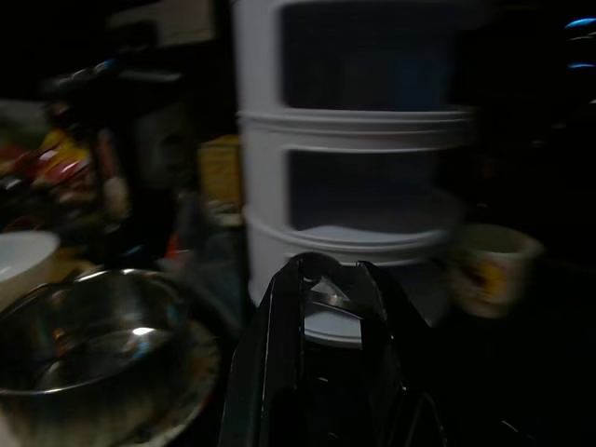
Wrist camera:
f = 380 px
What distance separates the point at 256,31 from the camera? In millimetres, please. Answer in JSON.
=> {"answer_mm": 312}
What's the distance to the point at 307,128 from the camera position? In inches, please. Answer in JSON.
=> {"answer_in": 12.3}
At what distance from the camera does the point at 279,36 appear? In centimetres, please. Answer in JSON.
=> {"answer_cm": 31.5}
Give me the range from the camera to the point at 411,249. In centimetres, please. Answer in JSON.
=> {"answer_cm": 36.1}
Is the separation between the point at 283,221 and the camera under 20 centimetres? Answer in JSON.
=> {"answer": false}
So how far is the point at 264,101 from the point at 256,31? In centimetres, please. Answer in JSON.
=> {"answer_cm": 5.5}
